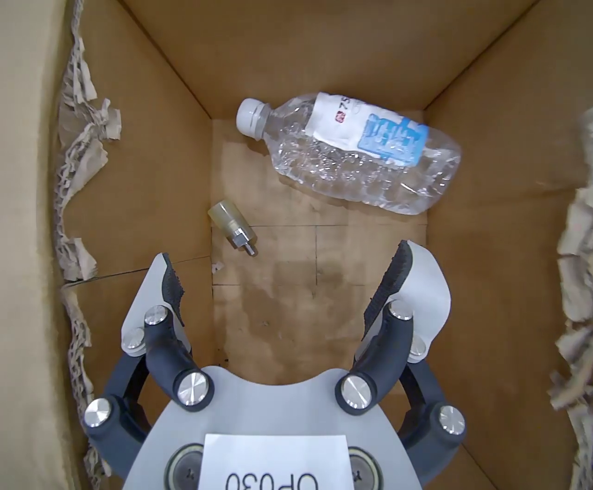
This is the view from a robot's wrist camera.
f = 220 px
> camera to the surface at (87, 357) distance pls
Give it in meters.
Around 0.100 m.
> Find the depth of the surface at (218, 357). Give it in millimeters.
236 mm, roughly.
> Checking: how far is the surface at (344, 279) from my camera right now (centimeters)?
Estimated at 22.3 cm.
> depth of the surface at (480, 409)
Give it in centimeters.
Estimated at 14.0 cm.
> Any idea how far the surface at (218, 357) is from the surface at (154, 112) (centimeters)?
The distance is about 22.6 cm.
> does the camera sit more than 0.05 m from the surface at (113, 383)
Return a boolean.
true
